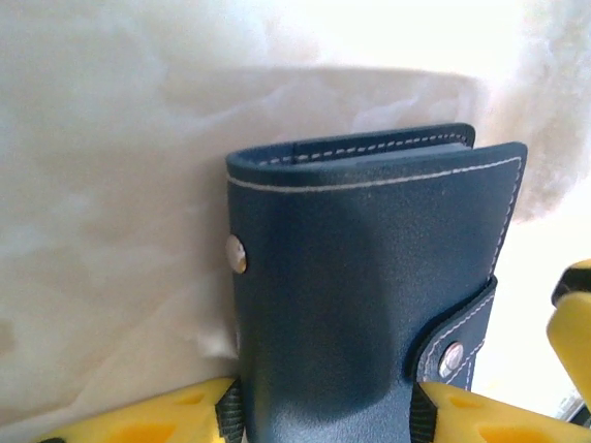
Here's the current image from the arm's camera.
**The closed blue wallet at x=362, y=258: offset from the fingertips, in the hand frame? Reply in plain English.**
0.2 inches right, 1.5 inches up and 0.2 inches back in the gripper frame.

